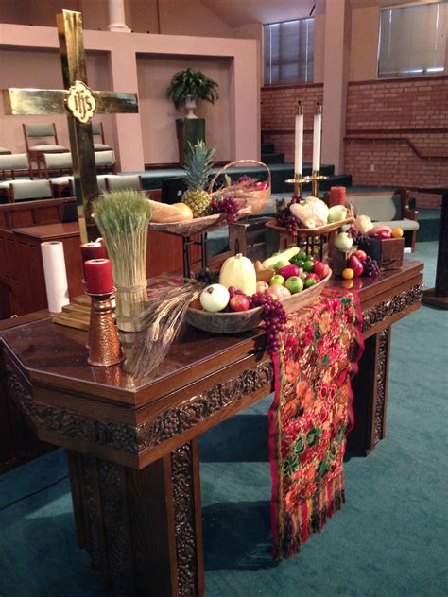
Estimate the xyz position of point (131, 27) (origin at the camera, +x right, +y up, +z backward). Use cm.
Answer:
(-152, 446, -910)

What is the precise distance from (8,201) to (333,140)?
463 cm

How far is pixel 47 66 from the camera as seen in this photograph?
767 cm

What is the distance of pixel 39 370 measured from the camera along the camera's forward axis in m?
1.22

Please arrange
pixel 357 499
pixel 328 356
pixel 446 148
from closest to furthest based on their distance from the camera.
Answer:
pixel 328 356, pixel 357 499, pixel 446 148

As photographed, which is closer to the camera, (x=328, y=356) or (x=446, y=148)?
(x=328, y=356)

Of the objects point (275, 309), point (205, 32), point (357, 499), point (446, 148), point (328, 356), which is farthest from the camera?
point (205, 32)

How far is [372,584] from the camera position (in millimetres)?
1672

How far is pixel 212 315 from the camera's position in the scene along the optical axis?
1.38m

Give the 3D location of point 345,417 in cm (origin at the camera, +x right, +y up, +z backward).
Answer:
(42, -41, -190)

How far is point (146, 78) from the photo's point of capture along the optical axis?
8.02 m

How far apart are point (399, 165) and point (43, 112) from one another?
709 cm

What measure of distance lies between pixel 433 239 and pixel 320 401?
5.47m

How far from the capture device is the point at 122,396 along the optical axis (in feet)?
3.66

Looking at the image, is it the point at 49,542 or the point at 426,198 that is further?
the point at 426,198

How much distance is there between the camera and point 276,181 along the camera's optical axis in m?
7.78

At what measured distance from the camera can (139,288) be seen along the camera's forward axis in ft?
4.35

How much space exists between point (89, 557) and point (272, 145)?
8133 mm

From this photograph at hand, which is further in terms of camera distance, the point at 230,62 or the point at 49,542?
the point at 230,62

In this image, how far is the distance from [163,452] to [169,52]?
742 centimetres

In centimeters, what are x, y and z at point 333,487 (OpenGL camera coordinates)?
(38, -66, -193)

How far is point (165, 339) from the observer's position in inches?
49.8

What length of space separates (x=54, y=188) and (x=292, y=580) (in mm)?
5689
